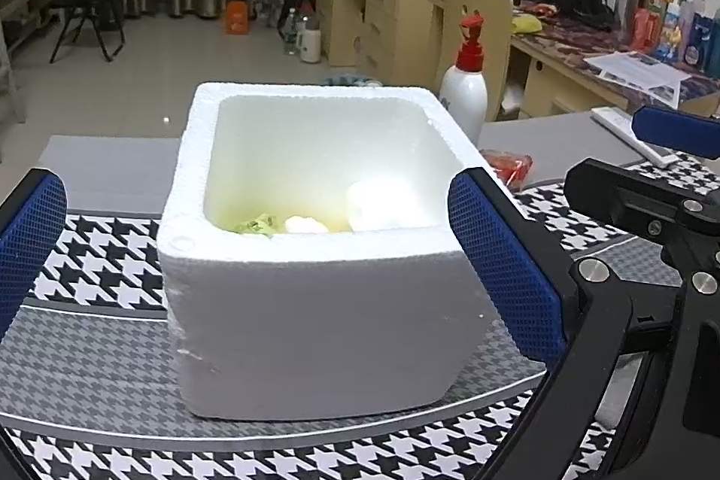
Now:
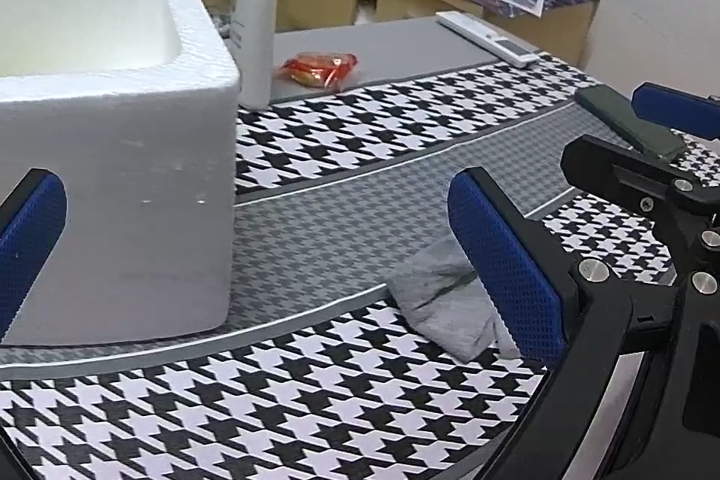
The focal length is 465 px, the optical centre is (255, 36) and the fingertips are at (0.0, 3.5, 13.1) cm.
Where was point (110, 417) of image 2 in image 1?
[345, 478]
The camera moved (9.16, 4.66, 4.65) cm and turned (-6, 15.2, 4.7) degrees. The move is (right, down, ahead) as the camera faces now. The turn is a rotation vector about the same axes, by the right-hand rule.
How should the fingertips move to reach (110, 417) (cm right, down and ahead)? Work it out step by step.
Match in image 1: (345, 478)
Lens distortion: too large to triangulate
Estimated depth ≈ 16.1 cm
Right of the camera ≈ -7.1 cm
Down from the camera ≈ 18.6 cm
From the fingertips = (right, down, depth) - fingertips = (-7.1, 18.6, 16.1) - (0.0, 3.5, 13.1) = (-7.1, 15.1, 3.0) cm
Between the fingers? no
